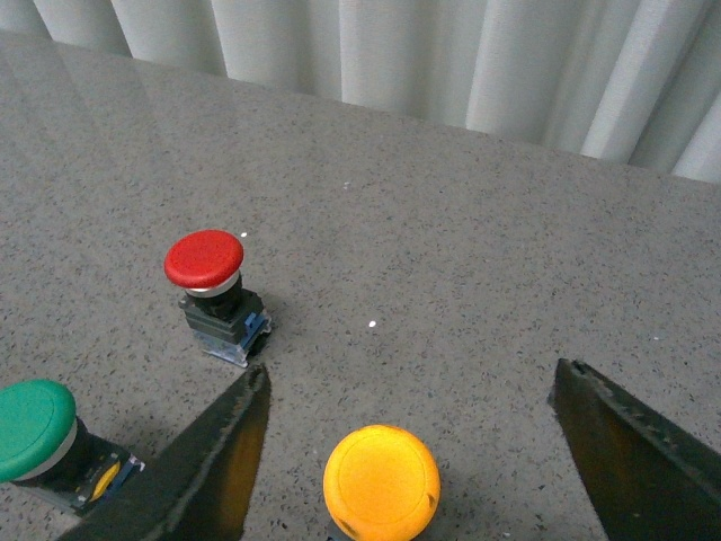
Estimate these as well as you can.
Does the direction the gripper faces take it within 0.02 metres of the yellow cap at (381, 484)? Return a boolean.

False

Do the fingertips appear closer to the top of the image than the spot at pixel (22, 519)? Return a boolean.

True.

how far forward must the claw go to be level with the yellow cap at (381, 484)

1.6 centimetres in the pointing direction.

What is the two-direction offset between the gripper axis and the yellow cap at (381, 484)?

Shift 0.1 centimetres left and 6.1 centimetres down.

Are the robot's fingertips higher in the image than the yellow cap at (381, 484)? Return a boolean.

True.

